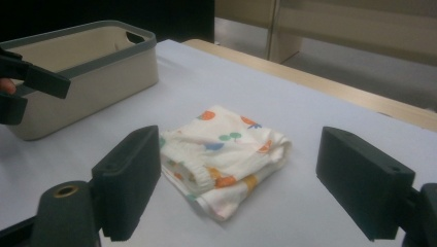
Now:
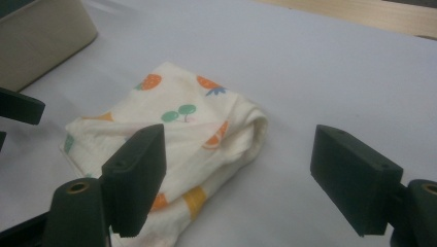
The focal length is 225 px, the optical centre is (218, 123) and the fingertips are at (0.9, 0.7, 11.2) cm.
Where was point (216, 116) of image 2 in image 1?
[257, 140]
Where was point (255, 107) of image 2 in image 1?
[284, 136]
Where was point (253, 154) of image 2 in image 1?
[280, 165]
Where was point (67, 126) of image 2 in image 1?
[161, 133]
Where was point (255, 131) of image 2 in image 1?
[284, 149]
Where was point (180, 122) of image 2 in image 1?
[232, 142]
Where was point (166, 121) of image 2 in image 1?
[222, 140]
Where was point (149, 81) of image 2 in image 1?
[207, 115]
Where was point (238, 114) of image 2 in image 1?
[276, 137]
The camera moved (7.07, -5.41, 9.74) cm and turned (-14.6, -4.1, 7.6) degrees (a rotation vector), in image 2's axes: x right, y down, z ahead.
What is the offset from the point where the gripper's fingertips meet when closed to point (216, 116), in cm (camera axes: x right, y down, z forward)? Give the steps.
Match in image 1: (257, 140)
Lens distortion: small
Without the rotation = (257, 140) rotated by (14.6, 4.1, -7.6) degrees = (273, 76)
Parallax in x = 273 − 216 = 57 px
Pixels from centre = 273 − 218 = 55 px
Depth = (focal length × move right − pixels from centre × move ahead) / parallax = (225 × 7.07 − 55 × 9.74) / 57 = (1590.75 − 535.7) / 57 = 1055.05 / 57 = 18.5 cm
Right of the camera = (x − centre x) × depth / focal length = (216 − 218) × 18.5 / 225 = -0.2 cm
Down from the camera = (y − centre y) × depth / focal length = (116 − 123) × 18.5 / 225 = -0.6 cm
Offset = (right, down, depth) − fingertips = (-0.2, -0.6, 18.5) − (0.9, 0.7, 11.2) = (-1.1, -1.3, 7.3) cm
Would the fingertips close on that exact spot? no
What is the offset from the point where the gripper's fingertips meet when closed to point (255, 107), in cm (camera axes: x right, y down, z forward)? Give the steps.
Match in image 1: (284, 136)
Lens distortion: small
Without the rotation = (284, 136) rotated by (14.6, 4.1, -7.6) degrees = (301, 67)
Parallax in x = 301 − 255 = 46 px
Pixels from centre = 301 − 218 = 83 px
Depth = (focal length × move right − pixels from centre × move ahead) / parallax = (225 × 7.07 − 83 × 9.74) / 46 = (1590.75 − 808.42) / 46 = 782.33 / 46 = 17.0 cm
Right of the camera = (x − centre x) × depth / focal length = (255 − 218) × 17.0 / 225 = 2.8 cm
Down from the camera = (y − centre y) × depth / focal length = (107 − 123) × 17.0 / 225 = -1.2 cm
Offset = (right, down, depth) − fingertips = (2.8, -1.2, 17.0) − (0.9, 0.7, 11.2) = (1.9, -1.9, 5.8) cm
Would the fingertips close on that exact spot? no
